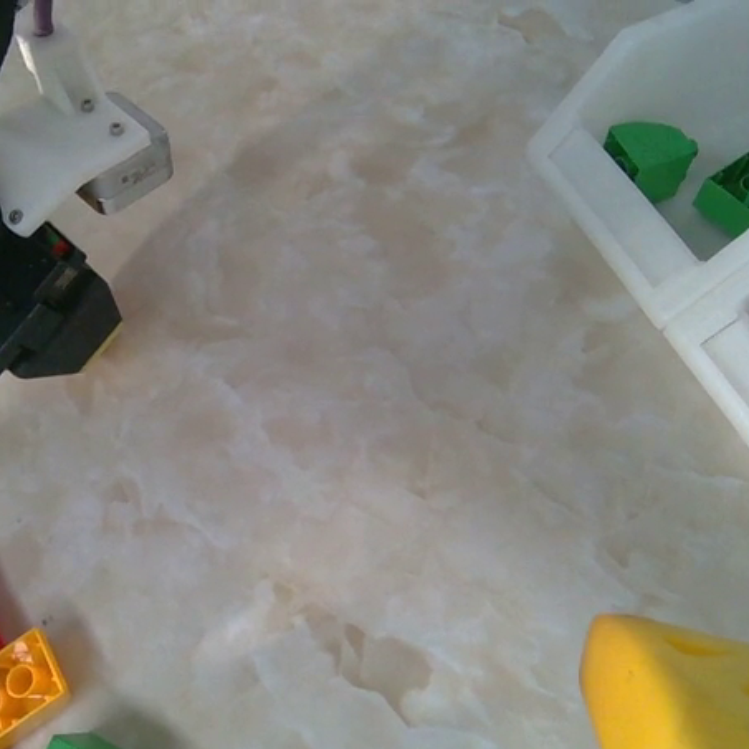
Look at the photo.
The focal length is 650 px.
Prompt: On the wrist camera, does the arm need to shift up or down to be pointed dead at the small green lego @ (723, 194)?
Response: Up

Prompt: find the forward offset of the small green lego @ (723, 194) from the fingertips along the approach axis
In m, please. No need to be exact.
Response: Around 0.25 m

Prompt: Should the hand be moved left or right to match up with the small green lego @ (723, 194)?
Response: Right

